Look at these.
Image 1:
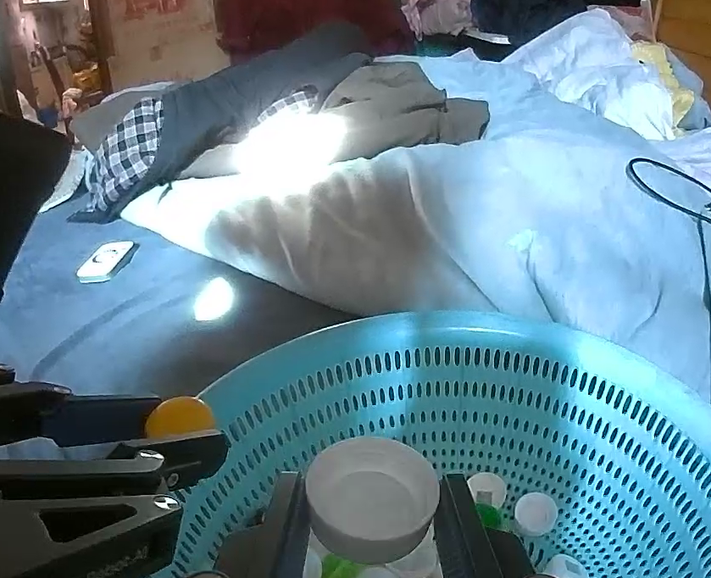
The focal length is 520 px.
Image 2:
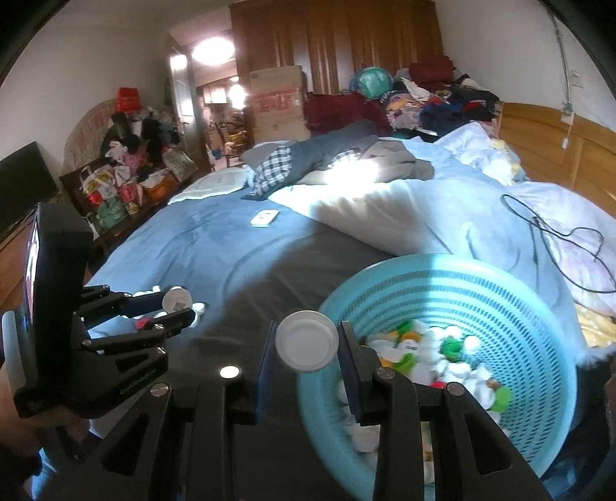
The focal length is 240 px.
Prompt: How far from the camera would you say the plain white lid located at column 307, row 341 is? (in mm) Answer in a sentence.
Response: The plain white lid located at column 307, row 341 lies at roughly 110 mm from the camera.

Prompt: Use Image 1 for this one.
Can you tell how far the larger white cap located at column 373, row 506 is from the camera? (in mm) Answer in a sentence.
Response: Measured from the camera, the larger white cap located at column 373, row 506 is 105 mm away.

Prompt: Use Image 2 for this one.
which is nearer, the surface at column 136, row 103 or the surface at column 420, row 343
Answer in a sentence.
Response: Between the surface at column 136, row 103 and the surface at column 420, row 343, the lens is nearest to the surface at column 420, row 343.

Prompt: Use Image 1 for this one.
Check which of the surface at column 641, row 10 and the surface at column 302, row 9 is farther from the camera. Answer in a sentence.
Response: Of the surface at column 641, row 10 and the surface at column 302, row 9, the more distant from the viewpoint is the surface at column 302, row 9.

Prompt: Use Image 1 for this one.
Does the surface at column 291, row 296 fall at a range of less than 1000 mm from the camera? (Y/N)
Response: Y.

